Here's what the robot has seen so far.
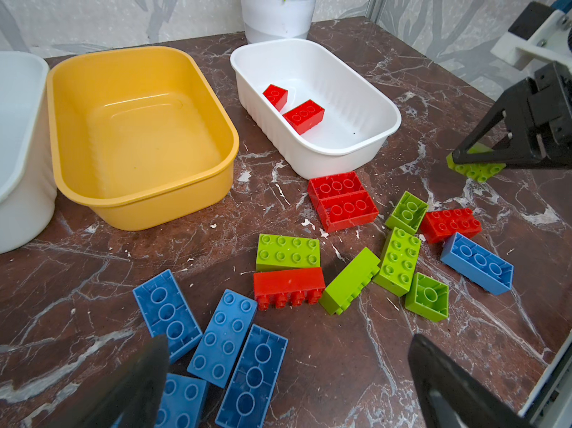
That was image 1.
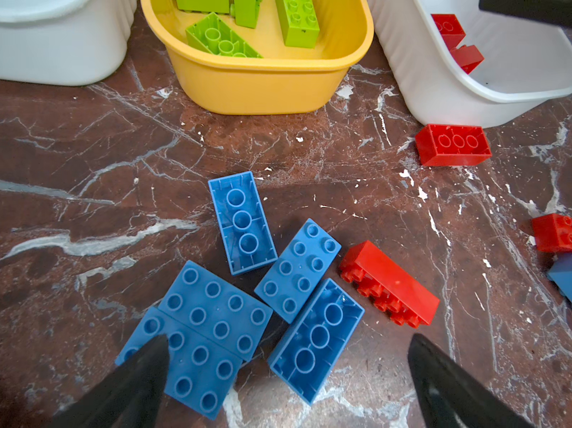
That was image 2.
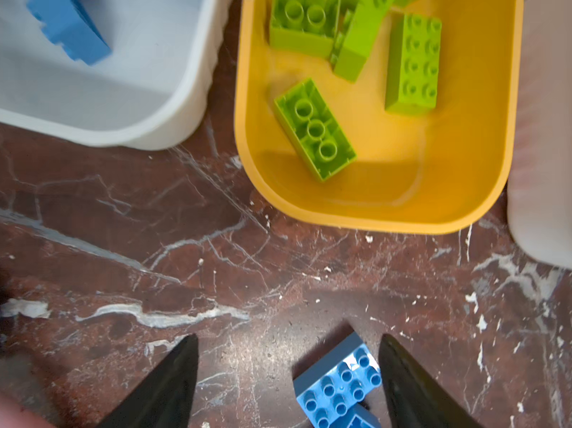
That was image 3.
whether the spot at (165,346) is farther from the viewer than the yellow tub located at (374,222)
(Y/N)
Y
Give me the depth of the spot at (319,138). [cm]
17.2 centimeters
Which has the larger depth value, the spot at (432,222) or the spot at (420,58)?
the spot at (420,58)
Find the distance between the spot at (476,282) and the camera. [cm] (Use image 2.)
21.3 centimeters
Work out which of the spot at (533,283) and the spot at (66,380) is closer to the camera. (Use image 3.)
the spot at (66,380)
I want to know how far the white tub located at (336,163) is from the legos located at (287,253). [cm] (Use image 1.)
11.8 centimeters
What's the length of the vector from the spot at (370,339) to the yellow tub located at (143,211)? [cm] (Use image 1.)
24.1 centimeters
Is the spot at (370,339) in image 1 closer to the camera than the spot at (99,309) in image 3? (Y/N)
N
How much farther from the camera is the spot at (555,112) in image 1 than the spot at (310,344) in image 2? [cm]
4.0 centimeters
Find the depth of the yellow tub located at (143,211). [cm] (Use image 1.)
22.7 centimeters
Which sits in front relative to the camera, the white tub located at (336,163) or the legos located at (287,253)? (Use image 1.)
the legos
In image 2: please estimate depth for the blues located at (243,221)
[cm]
17.2 centimeters
